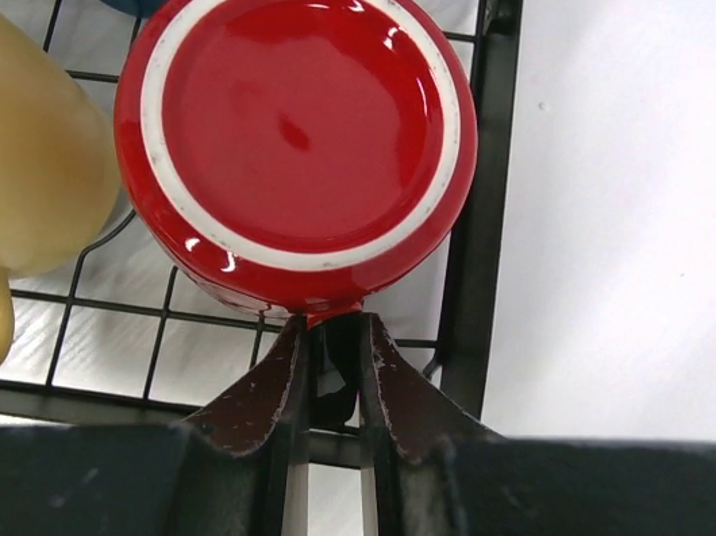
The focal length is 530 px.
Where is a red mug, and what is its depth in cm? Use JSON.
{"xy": [295, 128], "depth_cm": 11.7}
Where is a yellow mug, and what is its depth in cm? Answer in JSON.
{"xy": [19, 177], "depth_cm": 14.6}
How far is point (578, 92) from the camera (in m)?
0.238
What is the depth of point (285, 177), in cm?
11.4
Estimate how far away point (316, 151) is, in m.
0.116
